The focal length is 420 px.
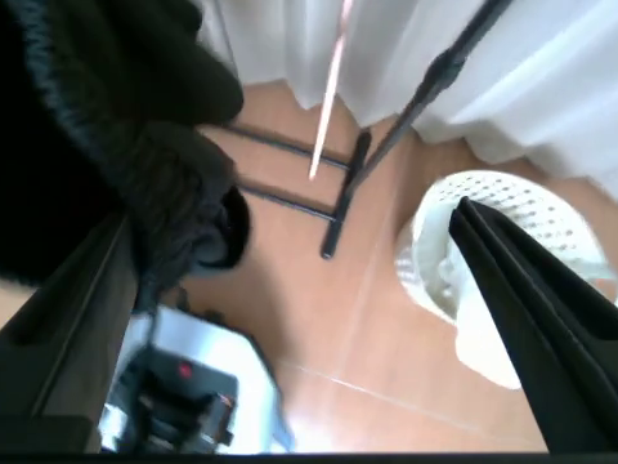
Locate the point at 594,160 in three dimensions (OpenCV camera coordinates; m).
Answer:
(0.748, -0.189, 1.169)

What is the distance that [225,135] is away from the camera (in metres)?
1.308

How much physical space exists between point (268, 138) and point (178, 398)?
0.789 m

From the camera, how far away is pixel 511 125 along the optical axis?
1.111 m

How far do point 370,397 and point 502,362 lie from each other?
45.1 centimetres

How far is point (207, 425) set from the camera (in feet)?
3.234

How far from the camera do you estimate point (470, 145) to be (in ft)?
4.320

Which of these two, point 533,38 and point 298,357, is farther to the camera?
point 298,357

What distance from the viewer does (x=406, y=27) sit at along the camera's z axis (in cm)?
80.7

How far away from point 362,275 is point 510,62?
2.244ft

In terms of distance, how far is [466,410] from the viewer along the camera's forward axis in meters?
1.284

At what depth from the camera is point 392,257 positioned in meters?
1.312

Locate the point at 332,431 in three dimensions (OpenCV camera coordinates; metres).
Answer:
(0.069, 0.588, 1.249)

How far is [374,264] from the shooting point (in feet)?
4.275

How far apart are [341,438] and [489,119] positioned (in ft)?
3.245

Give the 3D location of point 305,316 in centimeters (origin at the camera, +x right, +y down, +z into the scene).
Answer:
(-1.1, 25.5, 127.6)

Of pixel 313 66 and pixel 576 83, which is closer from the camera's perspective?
pixel 576 83

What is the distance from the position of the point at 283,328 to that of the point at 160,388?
1.351 feet

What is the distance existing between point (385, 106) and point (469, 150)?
32.9cm

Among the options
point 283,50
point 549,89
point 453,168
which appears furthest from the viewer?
point 453,168

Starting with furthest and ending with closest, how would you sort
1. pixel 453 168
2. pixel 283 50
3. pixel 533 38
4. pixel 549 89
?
pixel 453 168
pixel 283 50
pixel 549 89
pixel 533 38

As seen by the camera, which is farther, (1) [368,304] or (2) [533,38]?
(1) [368,304]

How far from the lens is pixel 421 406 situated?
127.5cm
